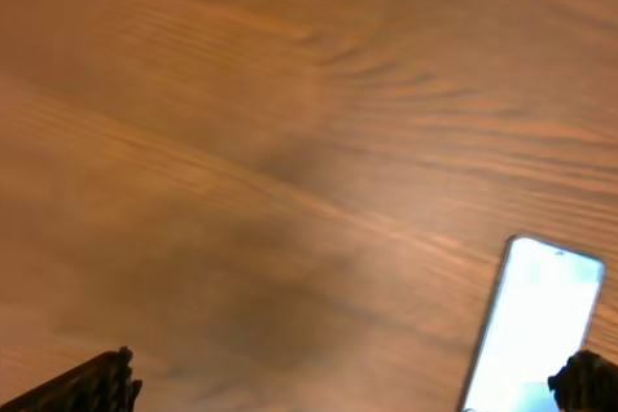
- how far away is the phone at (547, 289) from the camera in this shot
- 32.6 cm.
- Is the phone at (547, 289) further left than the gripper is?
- No.
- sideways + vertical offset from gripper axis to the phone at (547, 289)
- Right 16.6 cm, down 11.4 cm.
